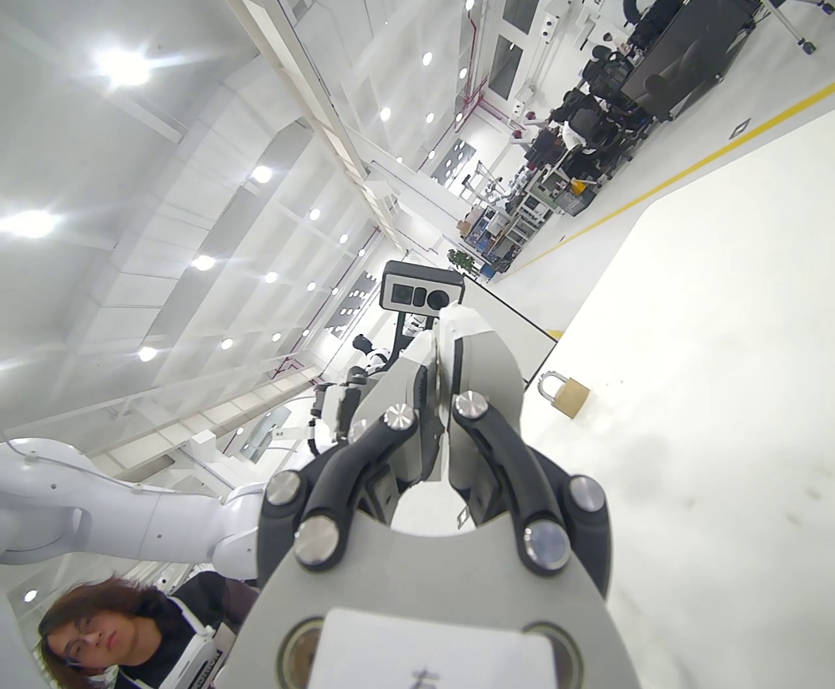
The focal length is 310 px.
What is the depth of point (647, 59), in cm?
285.0
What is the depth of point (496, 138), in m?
6.219
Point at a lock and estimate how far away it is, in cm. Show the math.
Position in the image: (569, 398)
Opposite edges: (552, 405), (569, 378)
Span in pixels = sqrt((569 - 552)**2 + (405 - 378)**2) = 32 px
True span ~ 4.2 cm
Distance = focal length * true span / span in pixels = 310 * 4.2 / 32 = 40.7 cm
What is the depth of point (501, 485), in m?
0.077
